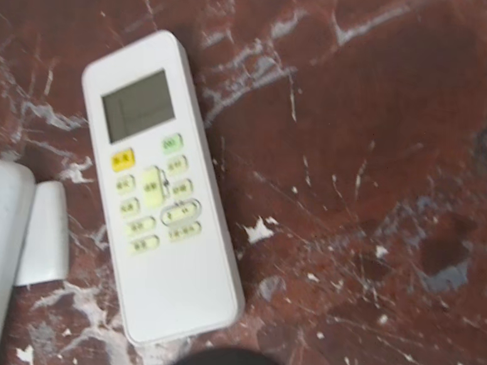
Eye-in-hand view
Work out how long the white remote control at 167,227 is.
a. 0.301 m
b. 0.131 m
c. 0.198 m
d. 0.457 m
b
